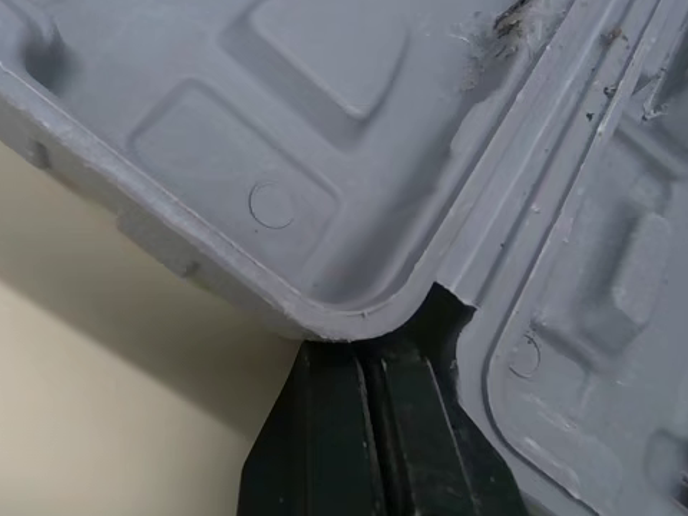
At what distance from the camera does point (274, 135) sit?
0.099m

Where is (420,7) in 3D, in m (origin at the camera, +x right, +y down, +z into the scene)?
(0.016, -0.051, 0.121)

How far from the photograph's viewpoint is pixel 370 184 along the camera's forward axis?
103 millimetres

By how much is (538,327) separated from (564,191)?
2.4 cm

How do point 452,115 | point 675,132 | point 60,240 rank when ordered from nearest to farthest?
point 60,240 → point 452,115 → point 675,132

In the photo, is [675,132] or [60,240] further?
[675,132]

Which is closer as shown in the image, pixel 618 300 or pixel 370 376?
pixel 370 376

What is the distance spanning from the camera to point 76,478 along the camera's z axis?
0.274 ft

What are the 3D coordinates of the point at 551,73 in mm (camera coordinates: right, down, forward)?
(36, -32, 105)

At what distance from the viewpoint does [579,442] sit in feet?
0.310

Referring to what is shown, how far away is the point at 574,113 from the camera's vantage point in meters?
0.106

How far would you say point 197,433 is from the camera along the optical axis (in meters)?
0.089

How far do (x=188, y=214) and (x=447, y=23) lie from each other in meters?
0.077

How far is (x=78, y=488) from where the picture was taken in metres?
0.083

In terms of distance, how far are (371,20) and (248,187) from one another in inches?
1.78

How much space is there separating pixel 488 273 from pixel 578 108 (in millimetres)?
39

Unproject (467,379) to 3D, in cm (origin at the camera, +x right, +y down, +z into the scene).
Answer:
(1.8, 1.8, 8.4)

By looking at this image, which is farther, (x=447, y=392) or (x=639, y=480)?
(x=639, y=480)

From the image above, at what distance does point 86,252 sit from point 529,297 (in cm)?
7.2

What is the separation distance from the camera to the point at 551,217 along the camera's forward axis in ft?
0.321

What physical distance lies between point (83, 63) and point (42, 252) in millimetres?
31

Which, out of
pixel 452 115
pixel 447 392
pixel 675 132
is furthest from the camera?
pixel 675 132

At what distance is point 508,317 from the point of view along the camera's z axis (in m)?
0.090
